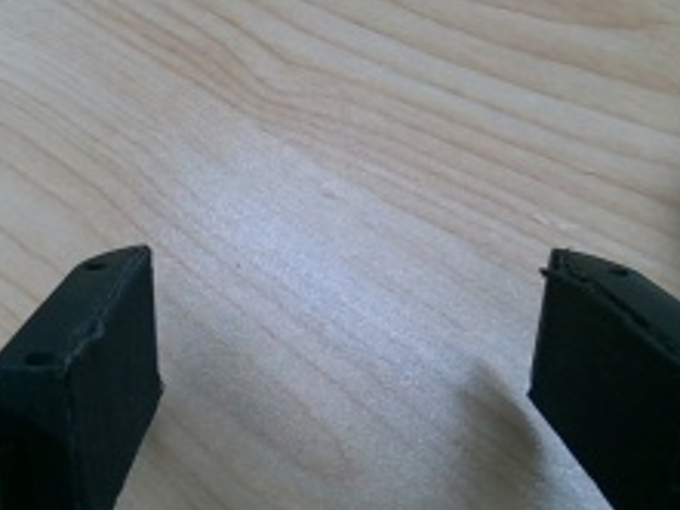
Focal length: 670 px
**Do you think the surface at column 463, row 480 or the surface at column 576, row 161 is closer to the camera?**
surface at column 463, row 480

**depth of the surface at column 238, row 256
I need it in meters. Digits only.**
0.122

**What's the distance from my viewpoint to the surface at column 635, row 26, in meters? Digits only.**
0.162

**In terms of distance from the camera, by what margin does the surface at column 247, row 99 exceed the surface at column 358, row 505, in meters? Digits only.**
0.039

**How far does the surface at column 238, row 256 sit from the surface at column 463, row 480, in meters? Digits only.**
0.054

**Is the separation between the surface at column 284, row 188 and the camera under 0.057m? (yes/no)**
No

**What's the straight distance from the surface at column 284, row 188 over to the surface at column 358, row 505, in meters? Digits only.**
0.060

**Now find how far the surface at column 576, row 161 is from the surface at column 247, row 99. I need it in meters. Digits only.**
0.069

